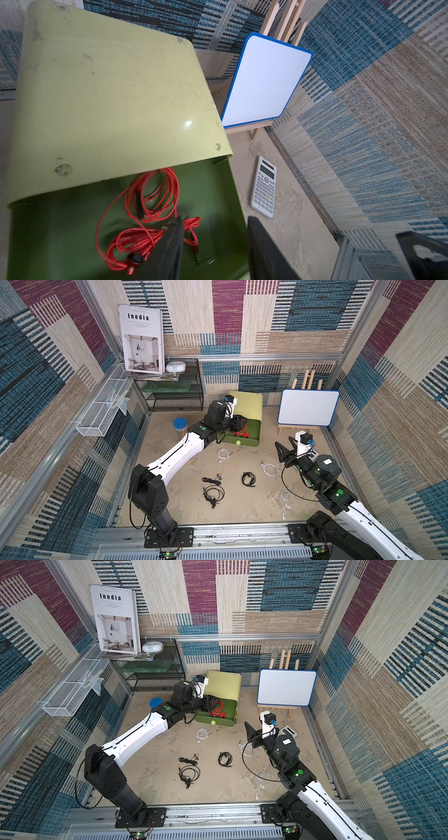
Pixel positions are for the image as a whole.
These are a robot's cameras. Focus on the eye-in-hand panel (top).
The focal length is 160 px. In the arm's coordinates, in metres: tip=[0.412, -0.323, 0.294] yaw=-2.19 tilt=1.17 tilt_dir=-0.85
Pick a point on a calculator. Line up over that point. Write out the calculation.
Calculator: at (264, 187)
Where the gripper would land: (192, 233)
Offset right in the image ≈ 0.294 m
Offset up in the image ≈ 0.152 m
Image right, in the arm's axes = (cos(yaw), sin(yaw)) = (cos(-2.19), sin(-2.19)) = (-0.580, -0.814)
Image up, in the arm's axes = (-sin(yaw), cos(yaw)) = (0.814, -0.580)
Move = offset right × image right + offset up × image up = 0.294 × (-0.580, -0.814) + 0.152 × (0.814, -0.580) = (-0.047, -0.327) m
New position = tip + move = (0.412, -0.323) + (-0.047, -0.327) = (0.365, -0.650) m
Length of the move = √((-0.047)² + (-0.327)²) = 0.330 m
Lined up already (within 0.02 m)? 0.330 ≥ 0.02, so no
